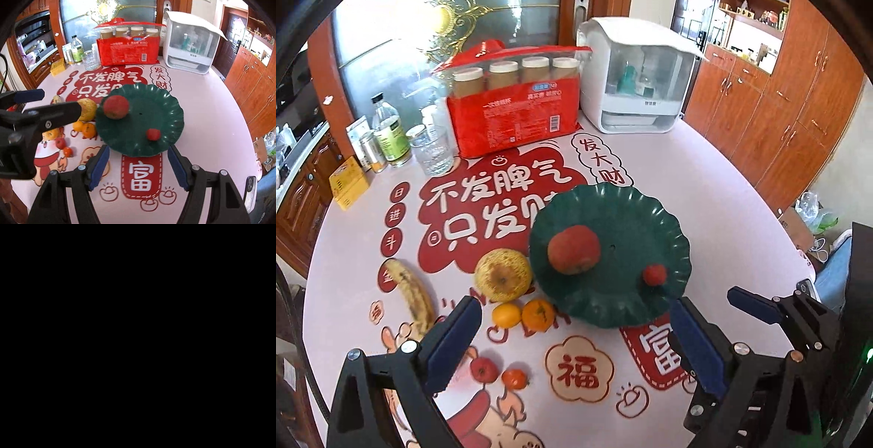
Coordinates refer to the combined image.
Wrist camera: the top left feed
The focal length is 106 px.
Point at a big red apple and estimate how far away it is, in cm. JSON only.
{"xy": [116, 106], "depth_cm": 24.4}
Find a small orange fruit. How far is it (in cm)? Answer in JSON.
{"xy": [67, 151], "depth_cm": 21.2}
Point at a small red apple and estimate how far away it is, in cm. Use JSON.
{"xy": [60, 143], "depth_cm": 21.8}
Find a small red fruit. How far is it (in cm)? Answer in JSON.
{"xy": [153, 134], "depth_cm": 23.4}
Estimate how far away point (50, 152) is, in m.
0.222
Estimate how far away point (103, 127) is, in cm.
25.4
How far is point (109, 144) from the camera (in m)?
0.226
